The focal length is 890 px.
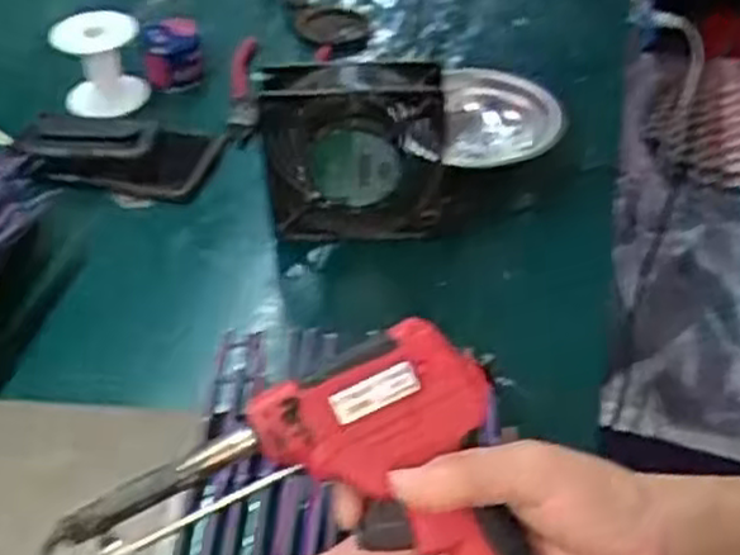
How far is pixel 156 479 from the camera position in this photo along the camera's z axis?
0.353m

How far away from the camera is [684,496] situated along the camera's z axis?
36.7cm

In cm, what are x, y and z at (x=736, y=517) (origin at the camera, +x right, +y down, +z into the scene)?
(14.8, 9.7, 36.7)

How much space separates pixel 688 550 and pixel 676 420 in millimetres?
570

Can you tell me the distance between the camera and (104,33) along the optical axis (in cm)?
71.7

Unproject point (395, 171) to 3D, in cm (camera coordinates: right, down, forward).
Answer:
(1.7, -7.1, 59.7)

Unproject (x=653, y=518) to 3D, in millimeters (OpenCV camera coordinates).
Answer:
(110, 94, 352)

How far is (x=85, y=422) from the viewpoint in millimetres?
469

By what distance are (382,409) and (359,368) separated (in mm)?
19

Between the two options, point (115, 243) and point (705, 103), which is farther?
point (705, 103)

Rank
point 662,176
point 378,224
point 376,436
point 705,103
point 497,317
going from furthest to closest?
point 705,103 > point 662,176 > point 497,317 > point 378,224 > point 376,436

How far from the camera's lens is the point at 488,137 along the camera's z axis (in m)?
0.707

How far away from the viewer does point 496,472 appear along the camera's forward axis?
336 mm

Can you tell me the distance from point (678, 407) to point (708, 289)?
0.149 metres

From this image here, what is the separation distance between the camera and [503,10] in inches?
35.41

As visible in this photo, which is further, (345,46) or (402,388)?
(345,46)

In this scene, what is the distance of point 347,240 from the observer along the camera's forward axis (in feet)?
2.064

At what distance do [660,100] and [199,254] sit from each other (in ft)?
2.913

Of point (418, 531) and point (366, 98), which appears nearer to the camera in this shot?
point (418, 531)

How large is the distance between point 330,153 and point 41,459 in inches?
10.29

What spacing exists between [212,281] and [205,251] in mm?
24

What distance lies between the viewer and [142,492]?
350 mm

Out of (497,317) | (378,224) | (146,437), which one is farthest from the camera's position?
(497,317)
